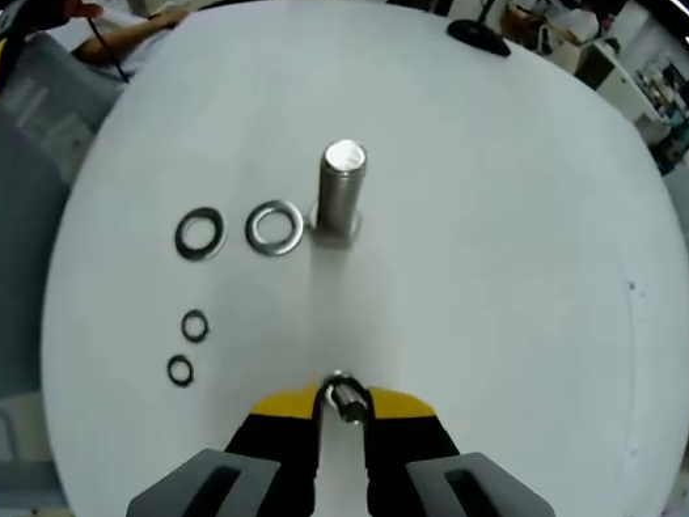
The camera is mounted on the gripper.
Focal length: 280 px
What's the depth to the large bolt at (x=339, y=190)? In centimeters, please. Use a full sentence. In camera coordinates, the large bolt at (x=339, y=190) has a depth of 11.5 cm.
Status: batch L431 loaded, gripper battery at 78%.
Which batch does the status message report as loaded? Batch L431
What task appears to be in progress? The gripper appears to be handling a small metal part, possibly to sort or assemble it with the other hardware.
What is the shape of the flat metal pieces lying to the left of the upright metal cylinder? They are ring-shaped, each with a round hole in the centre.
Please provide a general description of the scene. A gripper with yellow and black fingers reaches over a white tabletop and holds a small metal part. An upright metal cylinder and several rings rest on the surface. A person's arm and some cluttered furniture are partly visible in the background.
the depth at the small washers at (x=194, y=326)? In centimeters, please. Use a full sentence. The range from the camera to the small washers at (x=194, y=326) is 13.7 cm.
